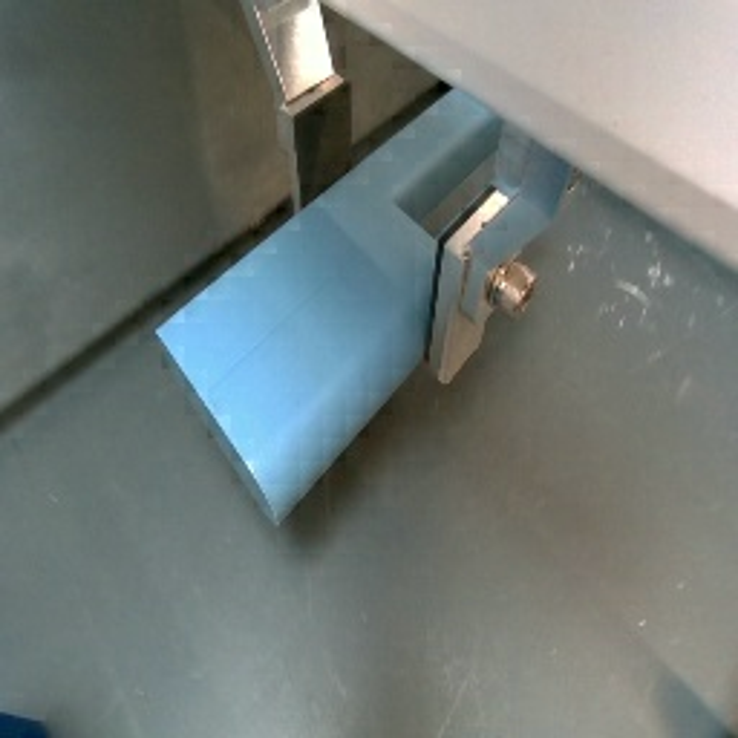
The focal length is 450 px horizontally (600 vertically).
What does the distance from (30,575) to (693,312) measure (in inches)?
9.90

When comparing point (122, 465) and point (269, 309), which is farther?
point (122, 465)

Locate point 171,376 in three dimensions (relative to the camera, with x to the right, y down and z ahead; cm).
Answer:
(-7.3, 0.2, 17.3)

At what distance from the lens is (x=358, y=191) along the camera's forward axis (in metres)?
0.156

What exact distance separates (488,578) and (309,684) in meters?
0.057

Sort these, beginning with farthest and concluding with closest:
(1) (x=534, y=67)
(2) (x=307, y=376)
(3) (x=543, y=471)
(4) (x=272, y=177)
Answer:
(4) (x=272, y=177), (3) (x=543, y=471), (2) (x=307, y=376), (1) (x=534, y=67)

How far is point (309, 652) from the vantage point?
12.8 centimetres

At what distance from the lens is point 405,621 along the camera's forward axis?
0.430 feet

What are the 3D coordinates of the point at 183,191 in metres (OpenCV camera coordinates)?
(-0.073, -0.055, 0.184)

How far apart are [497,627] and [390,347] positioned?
0.225 ft

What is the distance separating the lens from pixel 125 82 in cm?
17.2

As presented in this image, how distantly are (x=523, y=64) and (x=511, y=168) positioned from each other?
0.159 feet

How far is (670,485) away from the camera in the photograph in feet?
0.486

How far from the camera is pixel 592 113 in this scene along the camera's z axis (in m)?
0.062

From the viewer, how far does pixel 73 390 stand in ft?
0.560

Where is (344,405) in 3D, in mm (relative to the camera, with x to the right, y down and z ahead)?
(-4, 7, 124)

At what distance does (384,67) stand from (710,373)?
179 millimetres

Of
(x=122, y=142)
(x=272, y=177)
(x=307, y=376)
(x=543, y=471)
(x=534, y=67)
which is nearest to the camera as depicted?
(x=534, y=67)

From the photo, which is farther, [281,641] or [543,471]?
[543,471]

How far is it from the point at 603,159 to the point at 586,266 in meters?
0.146

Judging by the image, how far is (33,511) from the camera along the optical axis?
0.488ft

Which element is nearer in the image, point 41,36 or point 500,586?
point 500,586

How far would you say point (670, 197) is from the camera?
5.9cm
